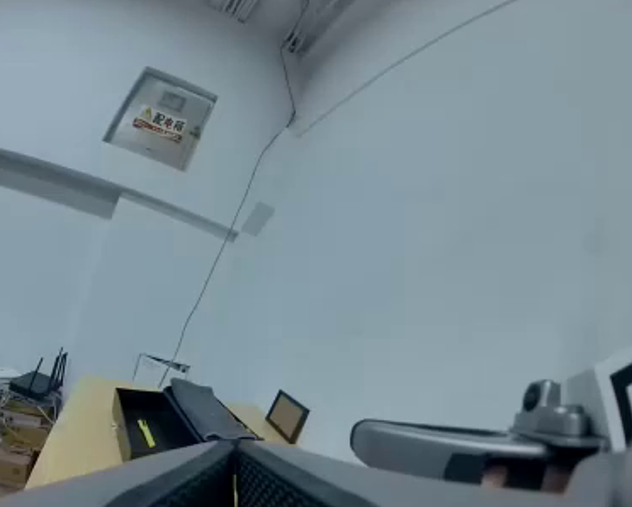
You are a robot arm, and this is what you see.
Say how much deeper the wall panel at column 162, row 119 sits than point column 72, row 380.
454 millimeters
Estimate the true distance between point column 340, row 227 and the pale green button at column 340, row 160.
can't see any pale green button
